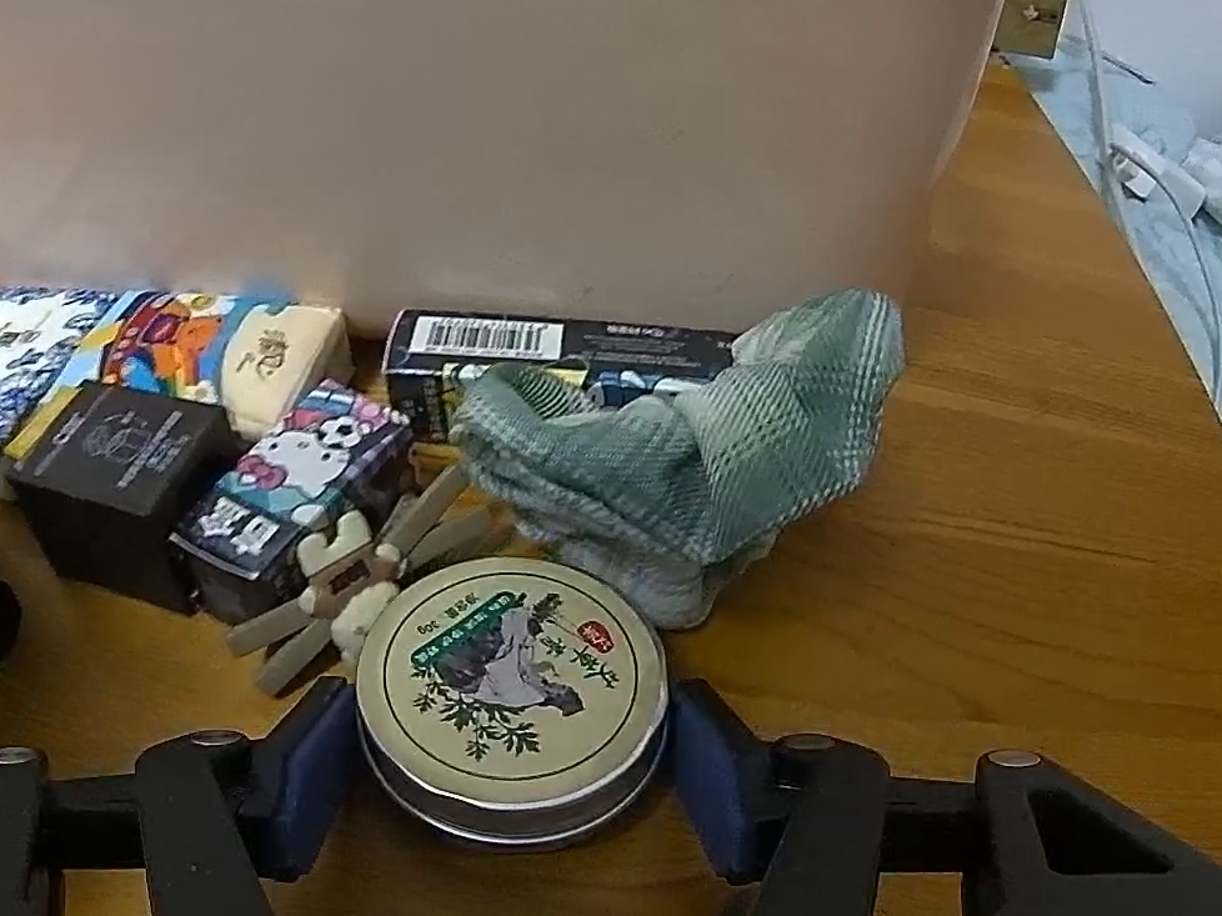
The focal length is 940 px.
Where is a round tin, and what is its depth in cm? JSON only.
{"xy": [512, 691], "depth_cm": 13.3}
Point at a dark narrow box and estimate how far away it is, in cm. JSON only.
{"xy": [103, 489], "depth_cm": 17.0}
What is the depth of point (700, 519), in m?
0.146
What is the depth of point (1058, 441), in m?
0.225
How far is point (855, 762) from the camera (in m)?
0.092
